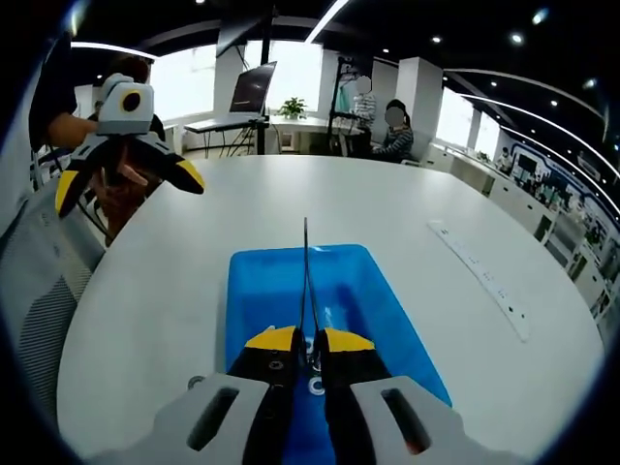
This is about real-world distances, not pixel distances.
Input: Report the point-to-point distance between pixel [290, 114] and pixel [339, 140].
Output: Around 110.8 cm.
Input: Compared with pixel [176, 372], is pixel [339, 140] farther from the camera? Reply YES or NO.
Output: YES
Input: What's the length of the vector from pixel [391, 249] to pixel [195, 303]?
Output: 25.8 cm
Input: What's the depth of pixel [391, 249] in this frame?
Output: 27.7 cm, roughly.
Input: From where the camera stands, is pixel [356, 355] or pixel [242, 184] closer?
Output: Pretty sure it's pixel [356, 355].
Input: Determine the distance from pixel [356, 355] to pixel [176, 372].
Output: I'd say 14.6 cm.
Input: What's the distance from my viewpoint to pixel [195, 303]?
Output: Depth: 17.3 cm.
